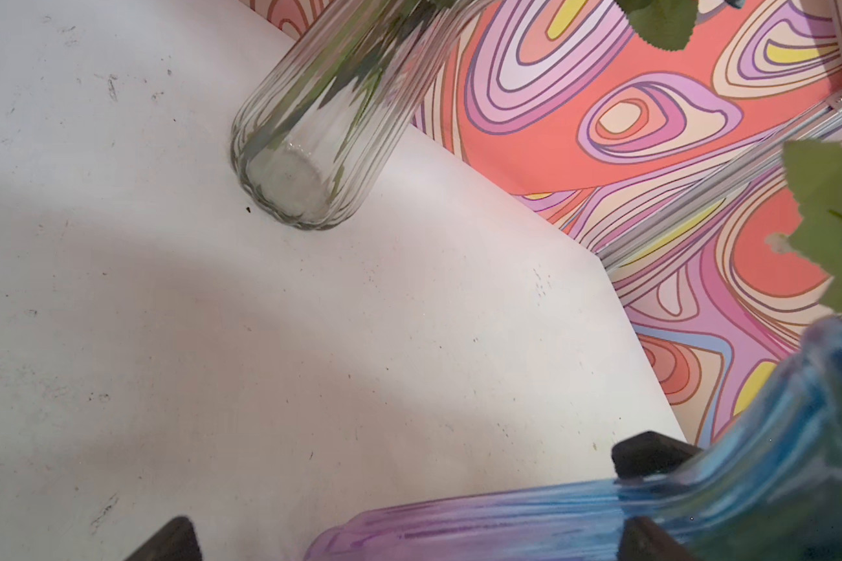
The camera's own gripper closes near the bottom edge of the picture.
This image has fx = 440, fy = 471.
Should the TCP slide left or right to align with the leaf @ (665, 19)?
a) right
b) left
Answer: a) right
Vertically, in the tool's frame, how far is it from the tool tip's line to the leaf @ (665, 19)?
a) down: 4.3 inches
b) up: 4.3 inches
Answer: b) up: 4.3 inches
